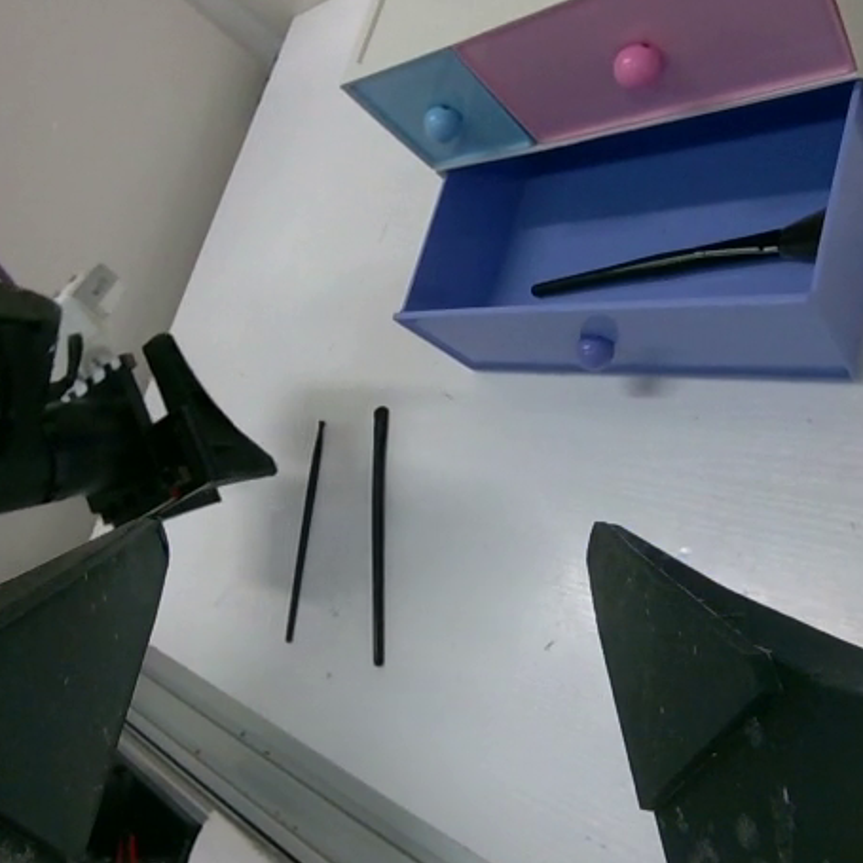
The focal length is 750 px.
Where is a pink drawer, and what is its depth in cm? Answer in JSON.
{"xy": [602, 61], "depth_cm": 31.5}
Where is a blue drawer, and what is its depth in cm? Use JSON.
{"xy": [736, 173], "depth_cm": 39.3}
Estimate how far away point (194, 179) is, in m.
0.866
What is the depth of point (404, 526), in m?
0.472
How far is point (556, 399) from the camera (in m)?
0.426
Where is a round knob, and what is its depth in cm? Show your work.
Pixel: (640, 61)
Edge pixels: (613, 66), (662, 66)
Size in the image = 662 − 613 = 49 px
True size ≈ 2.0 cm
Depth = focal length × true size ÷ size in the image = 750 × 2.0 ÷ 49 = 30.6 cm
